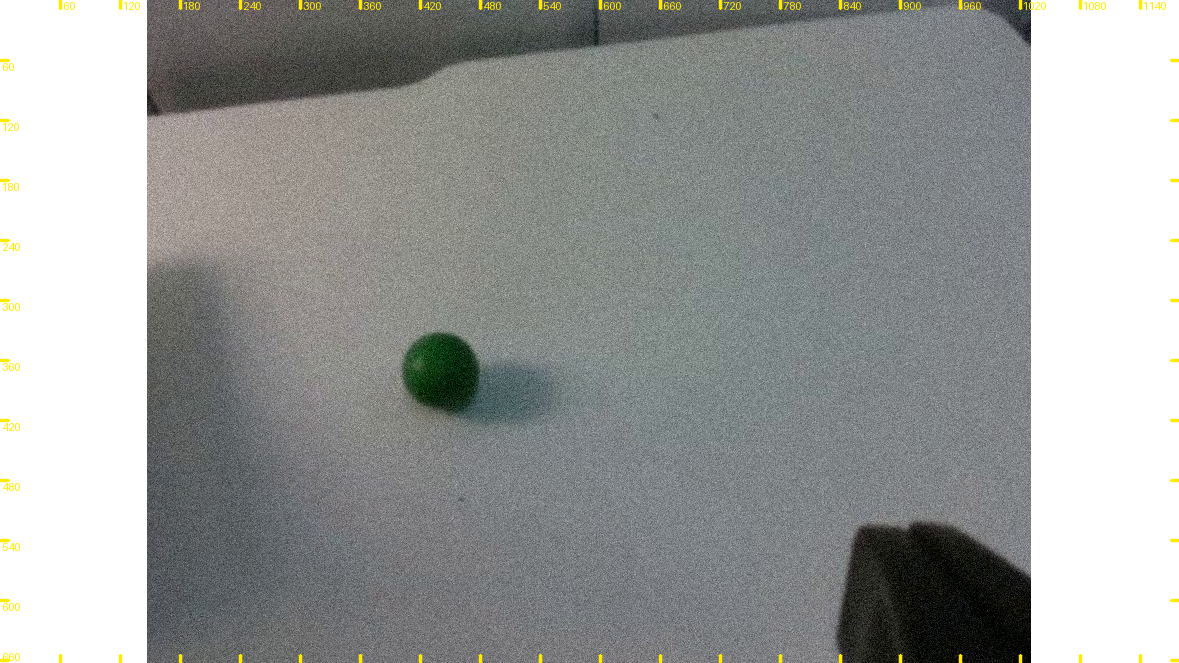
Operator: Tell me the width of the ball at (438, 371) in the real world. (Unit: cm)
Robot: Around 4.2 centimeters, I'd say.
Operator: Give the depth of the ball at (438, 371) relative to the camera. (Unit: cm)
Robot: About 45.3 centimeters.
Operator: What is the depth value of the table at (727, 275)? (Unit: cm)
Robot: Around 54.6 centimeters.
